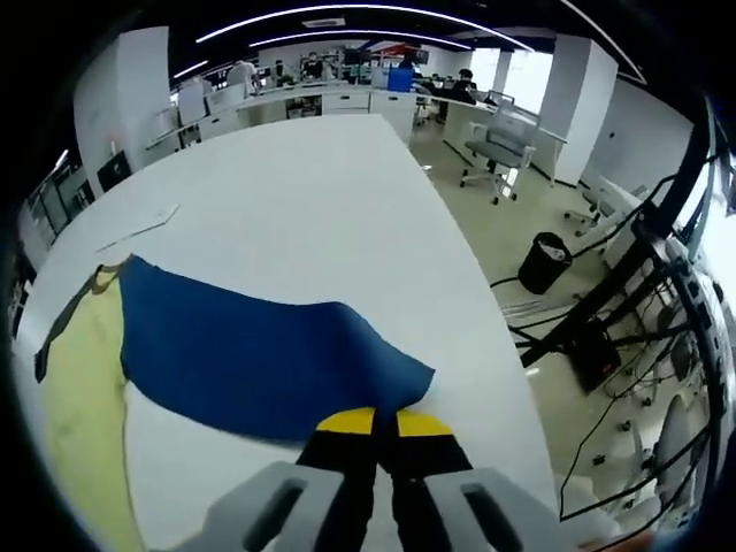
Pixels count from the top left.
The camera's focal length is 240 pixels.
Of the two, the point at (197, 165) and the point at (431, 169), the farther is the point at (431, 169).
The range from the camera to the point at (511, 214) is 1787 millimeters.
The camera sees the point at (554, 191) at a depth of 2383 millimeters.
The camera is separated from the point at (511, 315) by 1188 millimeters.
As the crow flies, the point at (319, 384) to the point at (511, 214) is 2146 millimeters.
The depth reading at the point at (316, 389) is 159 millimeters.
